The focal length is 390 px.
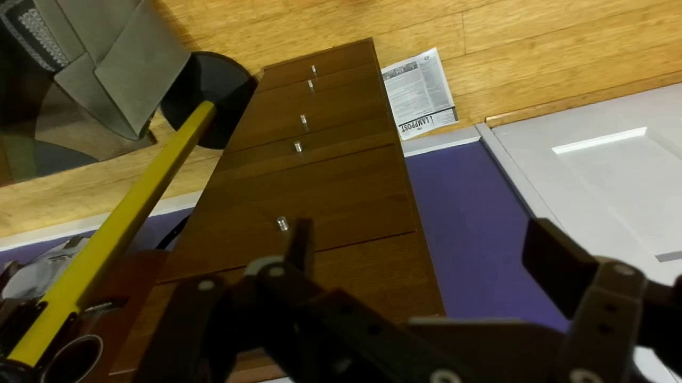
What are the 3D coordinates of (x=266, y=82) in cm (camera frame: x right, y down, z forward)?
(-21.5, -31.0, 108.9)

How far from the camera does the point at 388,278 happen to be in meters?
0.413

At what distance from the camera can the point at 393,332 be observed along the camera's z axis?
84 mm

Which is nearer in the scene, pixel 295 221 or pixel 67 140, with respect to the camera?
pixel 295 221

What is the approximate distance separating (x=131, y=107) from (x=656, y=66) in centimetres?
160.6

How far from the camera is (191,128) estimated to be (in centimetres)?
109.5

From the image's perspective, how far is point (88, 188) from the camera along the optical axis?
1481 millimetres

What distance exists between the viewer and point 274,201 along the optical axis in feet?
1.928

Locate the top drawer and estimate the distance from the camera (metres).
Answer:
(373, 276), 0.419 metres

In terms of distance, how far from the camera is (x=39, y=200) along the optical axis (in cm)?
151.0

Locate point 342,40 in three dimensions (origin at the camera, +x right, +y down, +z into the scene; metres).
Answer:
(-0.003, -0.467, 1.191)

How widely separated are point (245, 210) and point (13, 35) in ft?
3.239

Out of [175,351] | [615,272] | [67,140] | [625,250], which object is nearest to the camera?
[175,351]

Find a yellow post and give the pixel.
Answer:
(154, 169)

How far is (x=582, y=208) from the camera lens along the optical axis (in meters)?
0.973

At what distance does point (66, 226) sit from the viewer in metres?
1.562

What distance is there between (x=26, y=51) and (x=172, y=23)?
0.411 meters

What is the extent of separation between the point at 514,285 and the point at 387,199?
18.99 inches

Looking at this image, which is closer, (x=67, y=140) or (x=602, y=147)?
(x=602, y=147)
